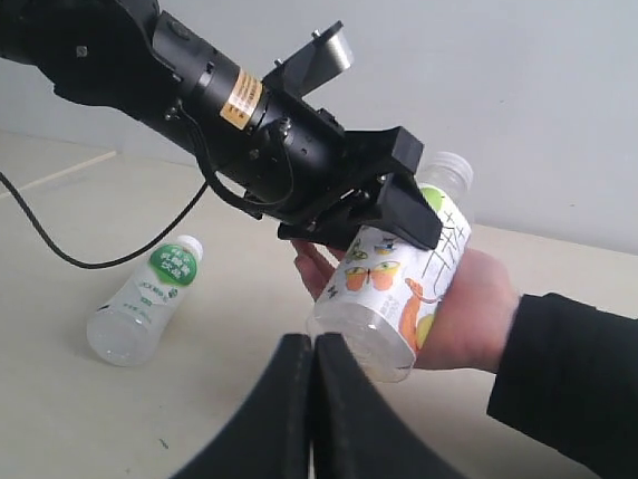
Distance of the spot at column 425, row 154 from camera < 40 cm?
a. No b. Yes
a
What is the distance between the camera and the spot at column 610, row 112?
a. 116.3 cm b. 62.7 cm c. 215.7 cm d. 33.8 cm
b
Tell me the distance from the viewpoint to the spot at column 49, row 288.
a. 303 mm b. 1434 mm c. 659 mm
c
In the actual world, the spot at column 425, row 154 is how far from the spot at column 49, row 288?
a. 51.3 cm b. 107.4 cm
a
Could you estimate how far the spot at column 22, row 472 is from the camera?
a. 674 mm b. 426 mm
b
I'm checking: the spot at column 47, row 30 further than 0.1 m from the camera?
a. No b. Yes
b
